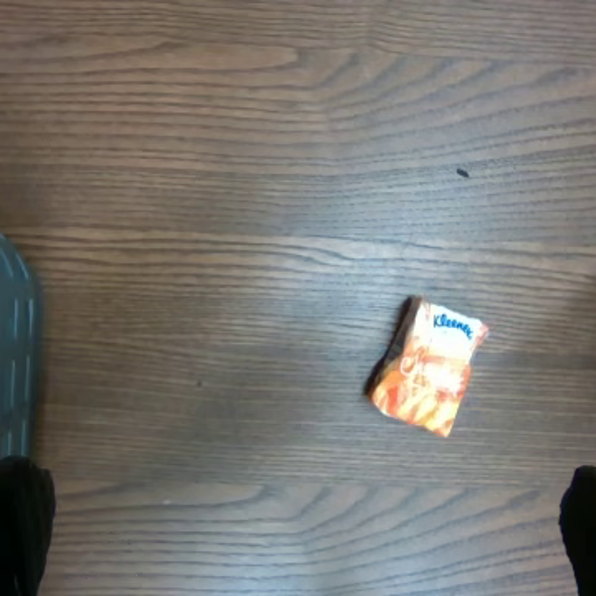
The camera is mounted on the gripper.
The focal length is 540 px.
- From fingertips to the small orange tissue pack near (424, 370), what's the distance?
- My estimate: 240 mm.
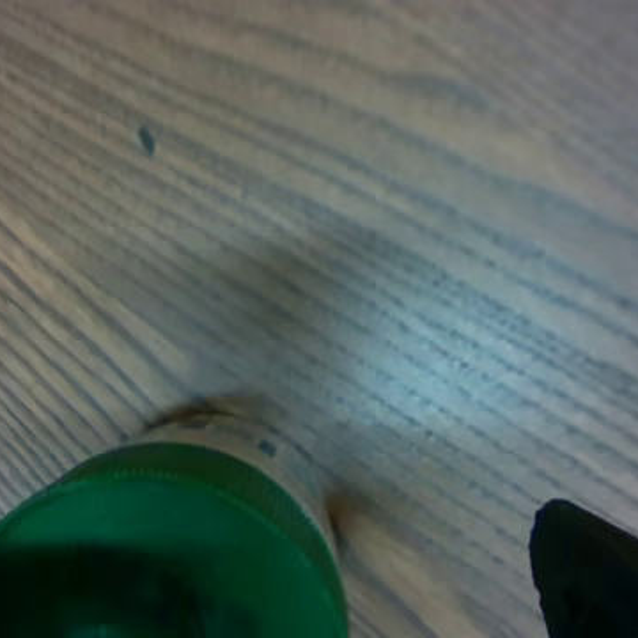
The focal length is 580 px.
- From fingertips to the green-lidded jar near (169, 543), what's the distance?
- My estimate: 16 mm.
